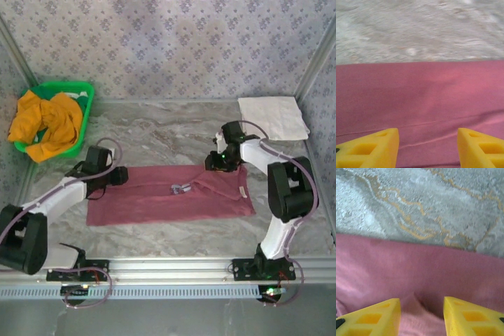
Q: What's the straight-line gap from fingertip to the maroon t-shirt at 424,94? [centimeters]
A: 7.3
